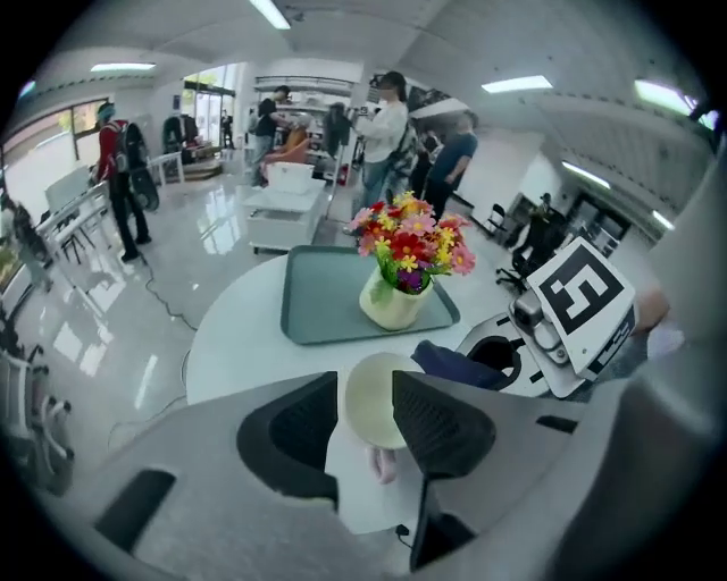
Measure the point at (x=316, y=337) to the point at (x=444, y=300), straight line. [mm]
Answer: 281
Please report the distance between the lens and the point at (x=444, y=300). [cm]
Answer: 36.4
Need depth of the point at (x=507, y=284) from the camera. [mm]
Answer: 2161
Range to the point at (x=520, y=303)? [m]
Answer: 0.117
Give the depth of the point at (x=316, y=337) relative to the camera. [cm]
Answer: 24.2
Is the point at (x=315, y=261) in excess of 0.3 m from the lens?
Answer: yes
